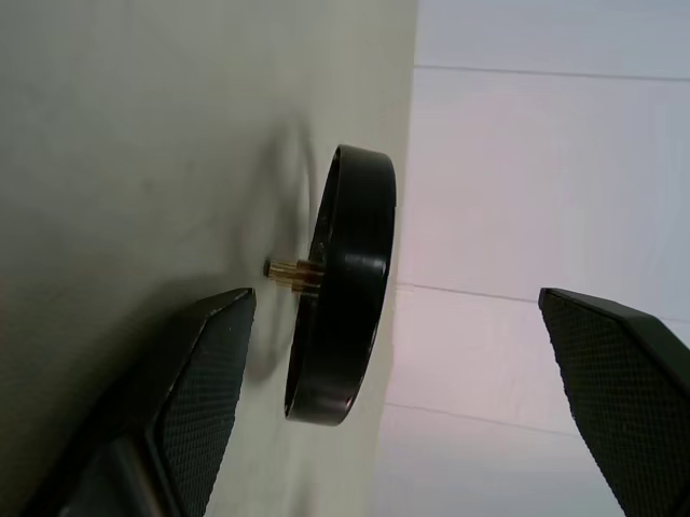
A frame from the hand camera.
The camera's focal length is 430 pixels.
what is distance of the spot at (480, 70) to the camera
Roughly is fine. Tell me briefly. Roughly 535 mm from the viewpoint.
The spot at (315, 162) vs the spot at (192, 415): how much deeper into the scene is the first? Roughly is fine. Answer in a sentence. The spot at (315, 162) is farther by 105 mm.
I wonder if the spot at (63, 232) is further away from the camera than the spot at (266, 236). no
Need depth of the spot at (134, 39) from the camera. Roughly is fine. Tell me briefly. Looks like 69 mm.
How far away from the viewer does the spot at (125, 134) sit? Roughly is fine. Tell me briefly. About 69 mm from the camera.
